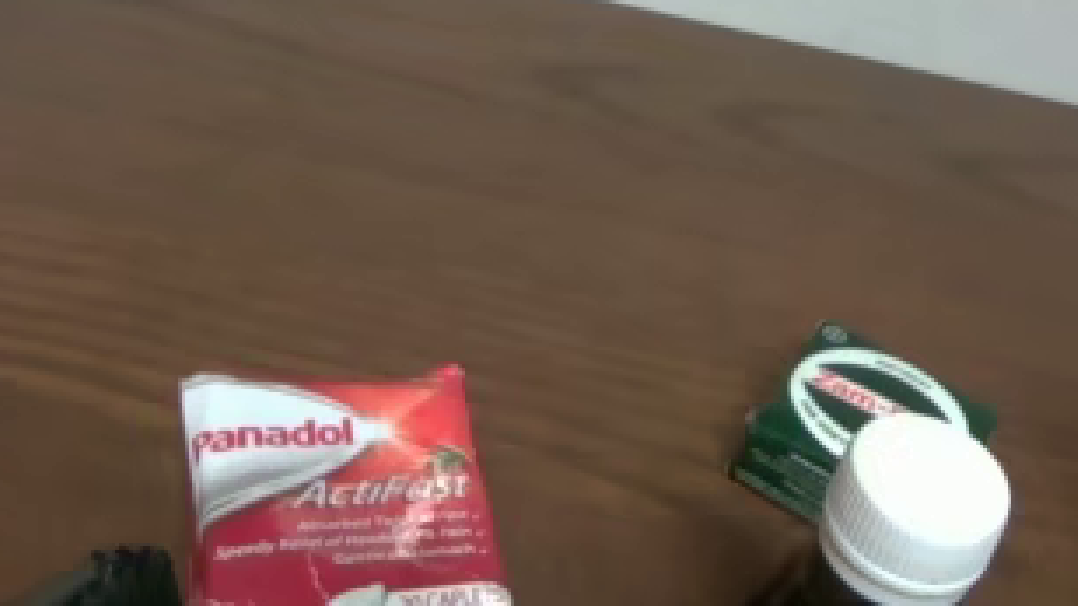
Kindly provide the distance between the small green box seen at (848,383) and the white cap seen at (918,488). Use centimetres. -> The distance separating the small green box seen at (848,383) and the white cap seen at (918,488) is roughly 15.4 cm.
is the white cap over 1 cm wide
True or false? -> true
Looking at this photo, is the white cap or the small green box farther from where the picture was taken? -> Between the small green box and the white cap, the one that lies farther from the camera is the small green box.
